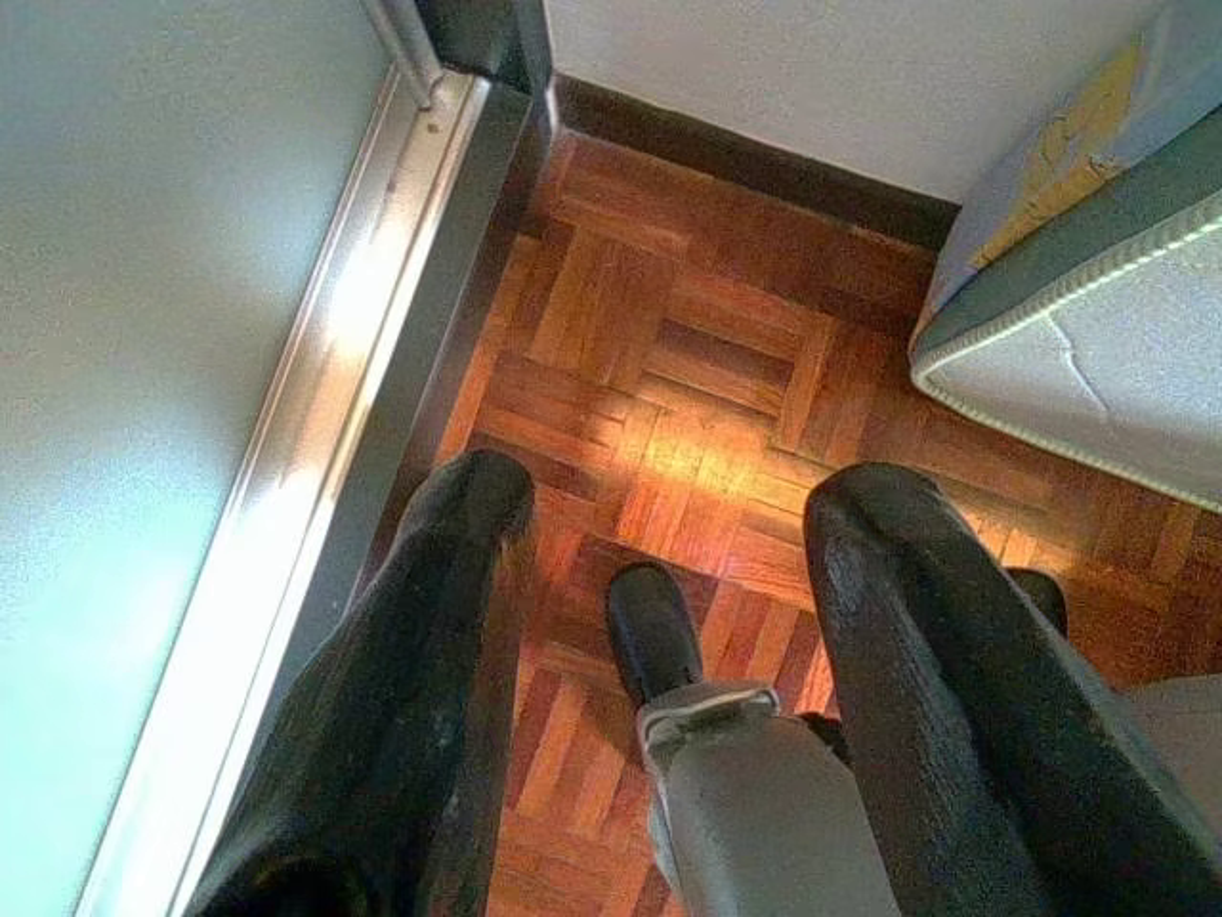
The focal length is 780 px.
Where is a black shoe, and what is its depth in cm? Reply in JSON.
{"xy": [655, 644], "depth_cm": 61.0}
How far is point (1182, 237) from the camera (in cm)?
29.2
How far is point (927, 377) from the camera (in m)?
0.603
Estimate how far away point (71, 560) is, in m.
0.403
